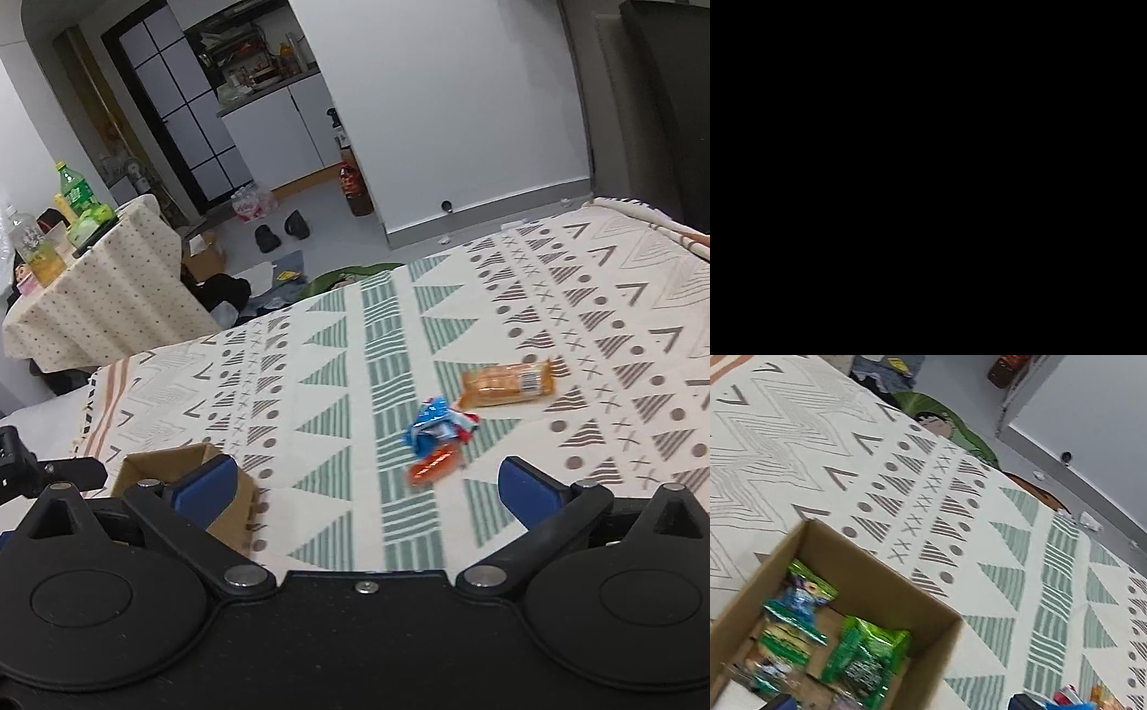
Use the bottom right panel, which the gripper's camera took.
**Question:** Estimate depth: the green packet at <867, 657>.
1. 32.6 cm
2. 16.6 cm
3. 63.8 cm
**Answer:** 1

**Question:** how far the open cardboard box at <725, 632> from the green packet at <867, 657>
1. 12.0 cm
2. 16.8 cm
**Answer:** 1

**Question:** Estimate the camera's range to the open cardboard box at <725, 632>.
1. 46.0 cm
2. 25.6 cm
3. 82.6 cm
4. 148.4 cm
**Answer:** 2

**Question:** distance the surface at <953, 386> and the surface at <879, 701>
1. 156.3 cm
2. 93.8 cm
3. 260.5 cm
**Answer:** 1

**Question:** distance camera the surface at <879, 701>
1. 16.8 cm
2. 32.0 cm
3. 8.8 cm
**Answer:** 2

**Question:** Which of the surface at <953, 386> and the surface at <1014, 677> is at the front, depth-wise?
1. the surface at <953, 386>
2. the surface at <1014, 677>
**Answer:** 2

